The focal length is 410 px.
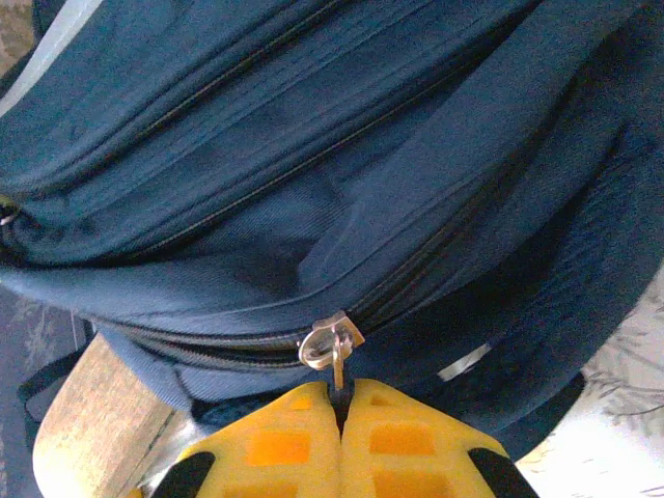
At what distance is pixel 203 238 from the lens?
0.17m

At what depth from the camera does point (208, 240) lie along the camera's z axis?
168mm

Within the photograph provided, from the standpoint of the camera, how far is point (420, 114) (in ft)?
0.49

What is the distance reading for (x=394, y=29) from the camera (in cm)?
14.6

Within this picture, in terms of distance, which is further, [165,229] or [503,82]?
[165,229]

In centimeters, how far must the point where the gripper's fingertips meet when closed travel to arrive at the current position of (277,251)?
7.4

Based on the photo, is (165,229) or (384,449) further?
(165,229)

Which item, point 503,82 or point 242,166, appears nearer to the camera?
point 503,82

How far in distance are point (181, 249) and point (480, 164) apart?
0.12 metres

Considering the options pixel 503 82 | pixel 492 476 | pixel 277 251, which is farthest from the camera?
pixel 277 251

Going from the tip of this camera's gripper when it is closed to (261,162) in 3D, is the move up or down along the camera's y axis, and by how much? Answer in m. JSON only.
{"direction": "up", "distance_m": 0.068}

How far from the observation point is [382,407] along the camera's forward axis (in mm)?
77

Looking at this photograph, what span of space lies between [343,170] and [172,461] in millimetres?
171

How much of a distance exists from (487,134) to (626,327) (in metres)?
0.10

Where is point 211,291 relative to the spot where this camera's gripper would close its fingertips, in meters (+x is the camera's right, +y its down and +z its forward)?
(-0.045, -0.021, 0.049)

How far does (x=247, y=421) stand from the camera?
0.238 feet

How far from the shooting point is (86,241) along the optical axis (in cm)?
17.5

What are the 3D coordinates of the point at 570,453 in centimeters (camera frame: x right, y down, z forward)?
(8.7, 7.6, 14.9)

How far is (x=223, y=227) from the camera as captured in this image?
166 millimetres

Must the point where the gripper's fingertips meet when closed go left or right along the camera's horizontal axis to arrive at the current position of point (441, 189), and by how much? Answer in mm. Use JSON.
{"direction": "right", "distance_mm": 33}

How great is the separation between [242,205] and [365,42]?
7.7 cm

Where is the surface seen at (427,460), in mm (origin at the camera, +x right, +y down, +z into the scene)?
(14, 32, 61)

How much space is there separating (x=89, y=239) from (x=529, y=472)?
0.20 m

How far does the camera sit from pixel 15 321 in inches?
11.56

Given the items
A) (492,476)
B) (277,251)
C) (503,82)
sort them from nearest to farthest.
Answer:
(492,476) → (503,82) → (277,251)

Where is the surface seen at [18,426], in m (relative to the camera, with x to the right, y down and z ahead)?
(-0.202, 0.114, 0.256)

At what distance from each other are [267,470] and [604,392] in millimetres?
146
